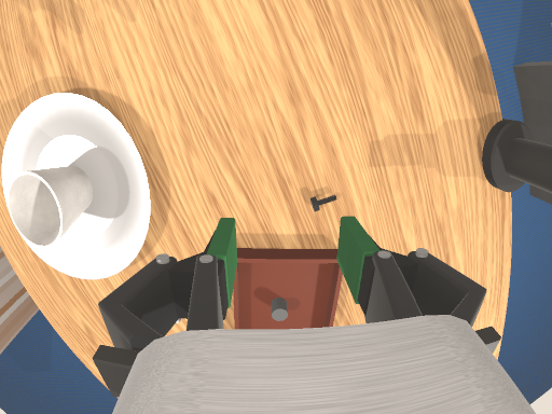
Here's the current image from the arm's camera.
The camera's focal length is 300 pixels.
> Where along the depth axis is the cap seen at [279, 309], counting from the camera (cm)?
31.4cm
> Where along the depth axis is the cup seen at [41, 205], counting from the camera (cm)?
24.8cm
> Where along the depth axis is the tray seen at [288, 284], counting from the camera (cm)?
32.8cm
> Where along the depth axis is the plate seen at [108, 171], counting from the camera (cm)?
27.5cm
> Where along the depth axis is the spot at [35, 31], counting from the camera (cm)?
21.6cm
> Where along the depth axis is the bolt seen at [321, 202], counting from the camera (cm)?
29.1cm
